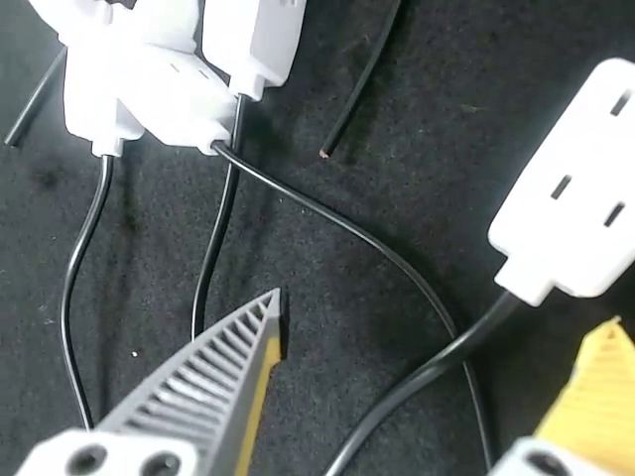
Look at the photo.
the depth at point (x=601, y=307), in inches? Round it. 5 inches
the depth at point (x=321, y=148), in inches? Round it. 6 inches
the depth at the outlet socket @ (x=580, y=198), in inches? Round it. 4 inches
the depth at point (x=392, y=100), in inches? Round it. 6 inches
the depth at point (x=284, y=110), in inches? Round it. 6 inches
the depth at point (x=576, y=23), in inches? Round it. 5 inches
